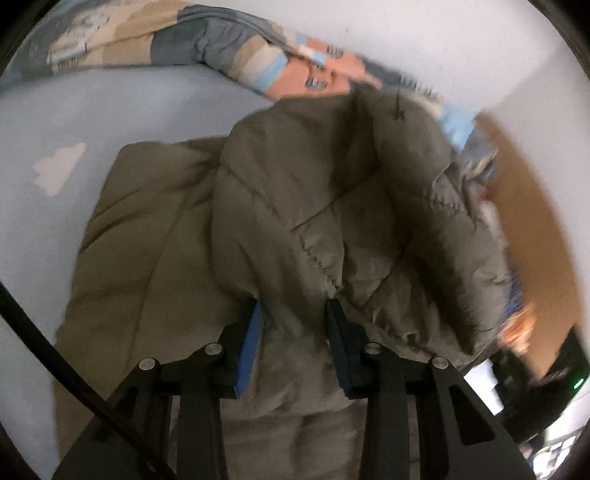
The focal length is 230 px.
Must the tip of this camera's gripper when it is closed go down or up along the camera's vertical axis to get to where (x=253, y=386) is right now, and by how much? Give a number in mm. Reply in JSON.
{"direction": "down", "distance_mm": 44}

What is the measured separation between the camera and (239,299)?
0.116 metres

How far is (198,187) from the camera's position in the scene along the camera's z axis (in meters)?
0.143

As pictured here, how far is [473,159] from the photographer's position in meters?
0.514

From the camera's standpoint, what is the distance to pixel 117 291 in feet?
0.313

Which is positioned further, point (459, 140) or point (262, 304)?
point (459, 140)

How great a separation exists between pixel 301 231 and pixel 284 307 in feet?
0.126

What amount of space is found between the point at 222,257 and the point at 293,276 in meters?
0.040

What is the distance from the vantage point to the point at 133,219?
11.4 cm

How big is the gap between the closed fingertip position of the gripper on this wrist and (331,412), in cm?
11.9

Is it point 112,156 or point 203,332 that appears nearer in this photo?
point 203,332

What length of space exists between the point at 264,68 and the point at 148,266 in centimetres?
40.6

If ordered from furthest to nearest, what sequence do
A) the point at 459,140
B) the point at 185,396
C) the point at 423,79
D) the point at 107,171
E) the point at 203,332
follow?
the point at 423,79 → the point at 459,140 → the point at 107,171 → the point at 203,332 → the point at 185,396

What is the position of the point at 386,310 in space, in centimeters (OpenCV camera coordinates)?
(4.8, 3.3, 10.7)

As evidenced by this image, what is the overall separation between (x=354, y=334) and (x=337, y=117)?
13.0 cm

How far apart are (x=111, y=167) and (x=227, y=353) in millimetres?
155

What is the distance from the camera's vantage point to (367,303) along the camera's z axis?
107 millimetres

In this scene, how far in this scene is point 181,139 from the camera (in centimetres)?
25.1

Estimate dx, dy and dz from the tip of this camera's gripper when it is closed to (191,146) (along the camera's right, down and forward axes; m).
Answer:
(-0.083, -0.116, 0.030)

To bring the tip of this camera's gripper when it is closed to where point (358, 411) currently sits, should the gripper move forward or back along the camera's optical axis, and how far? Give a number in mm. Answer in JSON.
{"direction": "forward", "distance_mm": 38}

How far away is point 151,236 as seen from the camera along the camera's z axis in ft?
0.380

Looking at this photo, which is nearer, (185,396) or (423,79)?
(185,396)

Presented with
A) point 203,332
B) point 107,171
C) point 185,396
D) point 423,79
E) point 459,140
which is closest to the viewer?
point 185,396

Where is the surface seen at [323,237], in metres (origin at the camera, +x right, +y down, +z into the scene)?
(0.015, -0.004, 0.114)

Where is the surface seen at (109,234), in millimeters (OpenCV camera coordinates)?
(-110, -6, 103)

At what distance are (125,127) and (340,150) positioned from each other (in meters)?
0.289

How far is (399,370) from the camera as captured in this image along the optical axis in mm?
59
